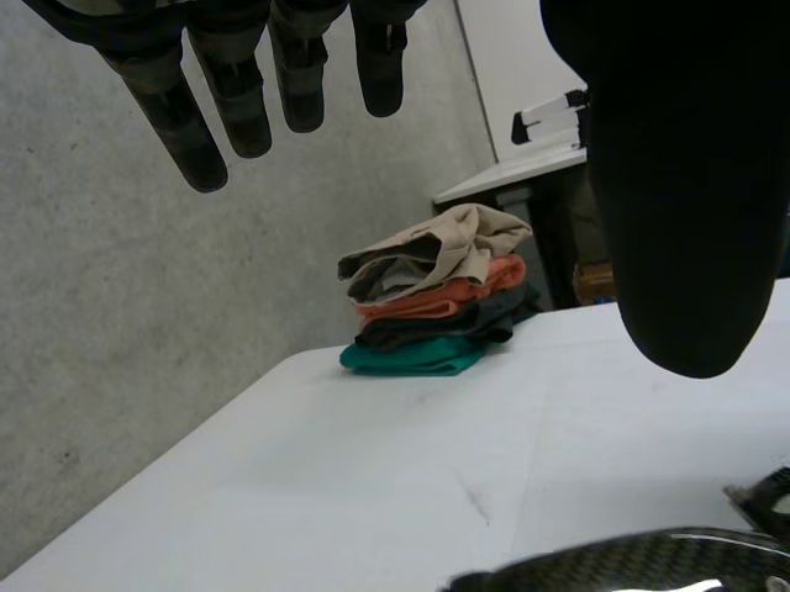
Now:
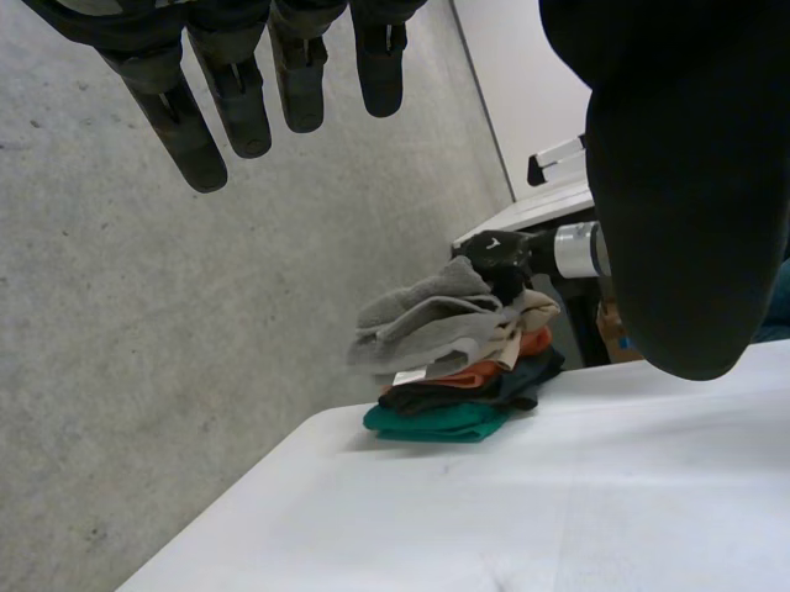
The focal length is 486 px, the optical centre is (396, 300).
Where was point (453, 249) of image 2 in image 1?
[434, 204]
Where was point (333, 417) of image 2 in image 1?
[310, 357]
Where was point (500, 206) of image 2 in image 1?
[482, 166]
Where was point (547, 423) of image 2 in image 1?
[521, 358]
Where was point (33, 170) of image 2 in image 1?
out of view
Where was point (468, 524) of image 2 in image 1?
[441, 445]
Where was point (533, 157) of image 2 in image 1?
[518, 114]
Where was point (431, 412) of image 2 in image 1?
[408, 347]
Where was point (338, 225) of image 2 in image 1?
[319, 169]
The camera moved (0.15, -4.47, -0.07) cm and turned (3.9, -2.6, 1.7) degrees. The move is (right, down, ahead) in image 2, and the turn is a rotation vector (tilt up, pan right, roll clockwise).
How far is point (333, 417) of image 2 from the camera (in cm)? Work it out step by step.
Match in image 1: (310, 357)
Lens distortion: small
Without the rotation = (310, 357) rotated by (-3.9, 2.6, -1.7) degrees = (334, 393)
Shift in y = 393 - 417 = -24 px
Pixels from centre = 393 - 300 = 93 px
Depth = (focal length * move down - pixels from centre * move ahead) / shift = (486 * (-4.47) - 93 * (-0.07)) / (-24) = (-2172.42 - (-6.51)) / (-24) = -2165.91 / (-24) = 90.2 cm
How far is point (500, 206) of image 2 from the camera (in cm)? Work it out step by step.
Match in image 1: (482, 166)
Lens distortion: small
Without the rotation = (482, 166) rotated by (-3.9, 2.6, -1.7) degrees = (500, 197)
Shift in y = 197 - 206 = -9 px, too small to triangulate
Estimated depth: about 247.5 cm
